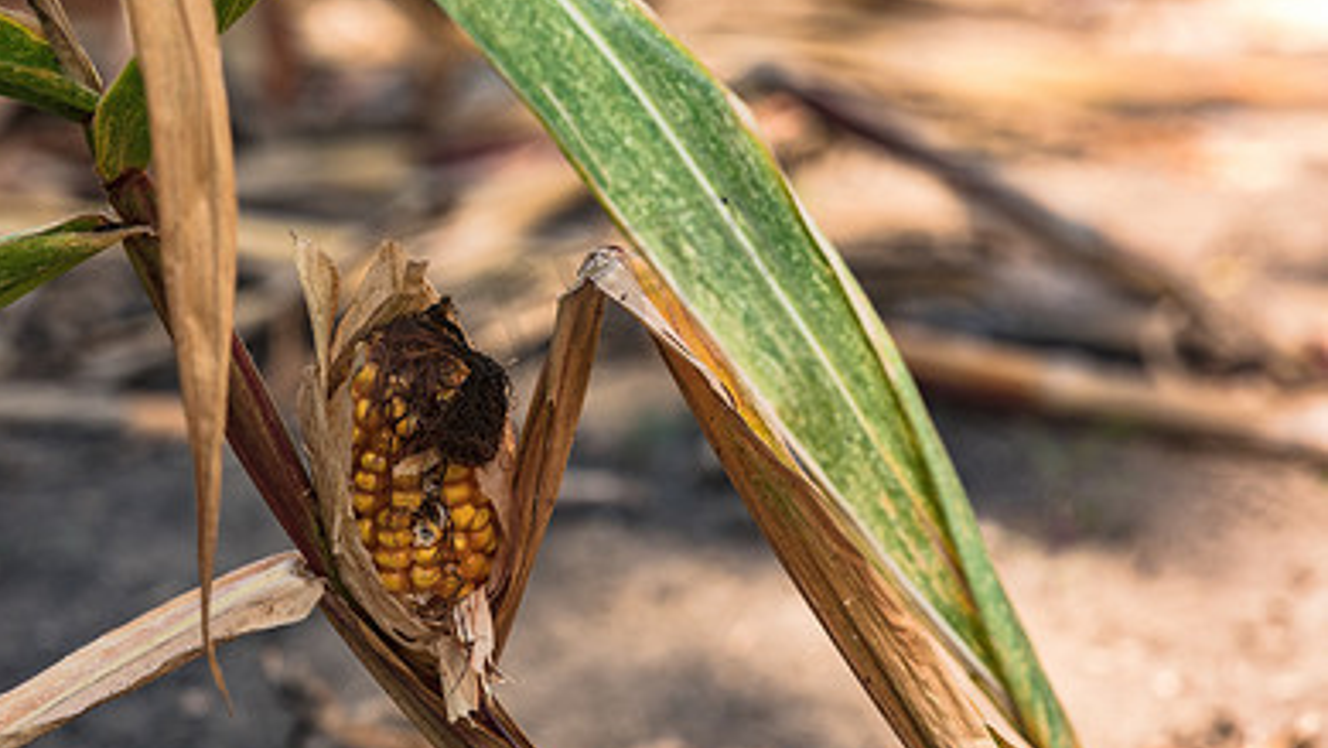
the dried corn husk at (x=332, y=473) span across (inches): 2.0
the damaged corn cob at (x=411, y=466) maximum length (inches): 4.7
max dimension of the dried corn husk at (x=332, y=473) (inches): 4.9
